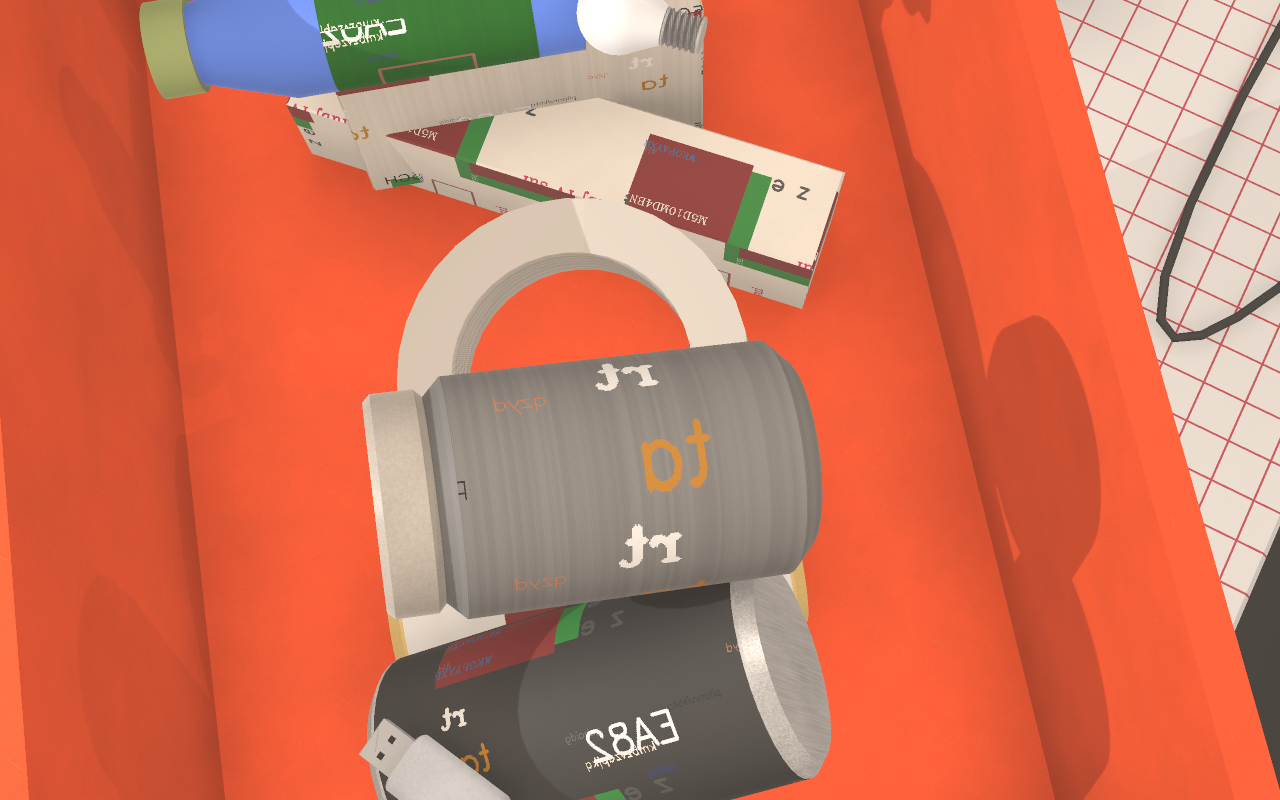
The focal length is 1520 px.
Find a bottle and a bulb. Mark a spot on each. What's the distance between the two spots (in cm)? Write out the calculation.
Bottle: pixel (342, 41), depth ≈ 46.1 cm
Bulb: pixel (638, 26), depth ≈ 45.2 cm
Offset across the image ≈ 9.0 cm
Depth offset = 46.1 - 45.2 = 0.9 cm
Total distance = sqrt(offset across the image^2 + depth offset^2) = sqrt(9.0^2 + 0.9^2) = 9.0 cm
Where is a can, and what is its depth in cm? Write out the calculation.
Location: (626, 697)
Edges: (411, 736), (822, 677)
Span in the image = sqrt((822 - 411)^2 + (736 - 677)^2) = 415 px
True span ≈ 11.9 cm
Depth = focal length * true span / span in the image = 1520 * 11.9 / 415 = 43.6 cm
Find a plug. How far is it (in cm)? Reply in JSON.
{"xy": [424, 768], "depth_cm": 41.5}
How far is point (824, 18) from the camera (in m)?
0.593
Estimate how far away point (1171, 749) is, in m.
0.392
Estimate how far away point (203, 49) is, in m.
0.464
